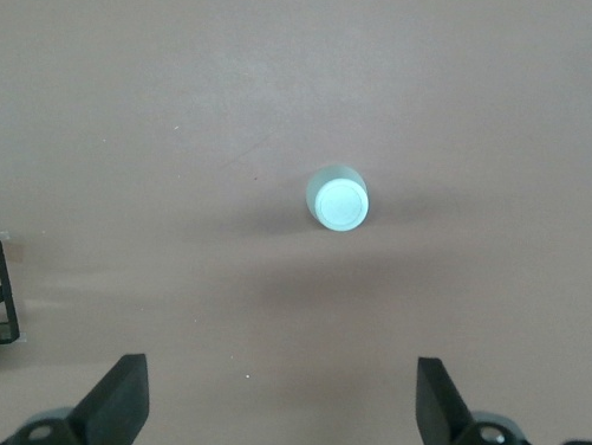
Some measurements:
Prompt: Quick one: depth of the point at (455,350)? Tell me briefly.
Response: The camera sees the point at (455,350) at a depth of 59.1 cm.

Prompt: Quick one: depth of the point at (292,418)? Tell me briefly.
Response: The camera sees the point at (292,418) at a depth of 61.1 cm.

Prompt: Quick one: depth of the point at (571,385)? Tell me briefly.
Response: The camera sees the point at (571,385) at a depth of 59.6 cm.

